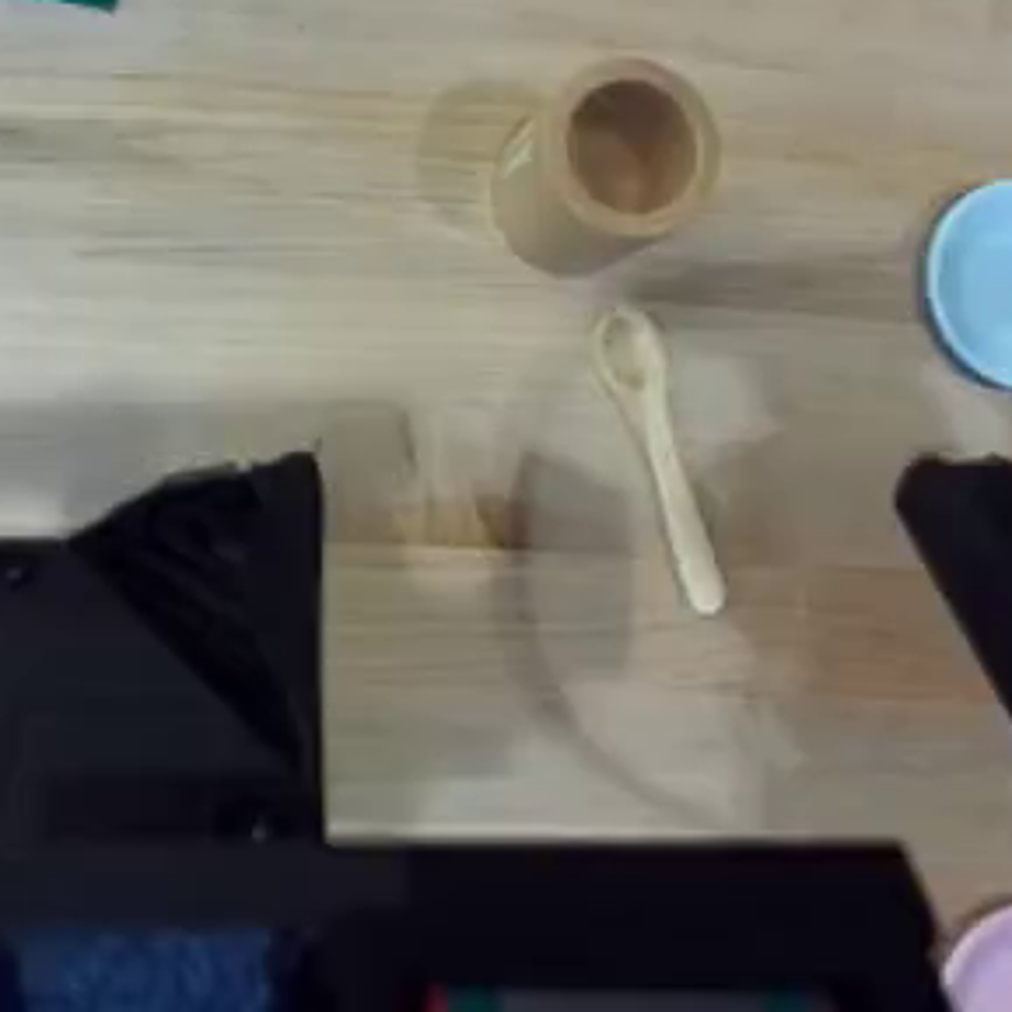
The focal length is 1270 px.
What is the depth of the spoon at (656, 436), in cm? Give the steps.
Physical span ≈ 11.1 cm
Edges: (613, 307), (714, 610)
Span in the image = √((714 − 613)² + (610 − 307)²) = 319 px
Distance from the camera = focal length × physical span ÷ span in the image = 1270 × 11.1 ÷ 319 = 44.2 cm
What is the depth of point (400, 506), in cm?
43.5
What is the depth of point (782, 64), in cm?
47.4
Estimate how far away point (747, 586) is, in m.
0.450
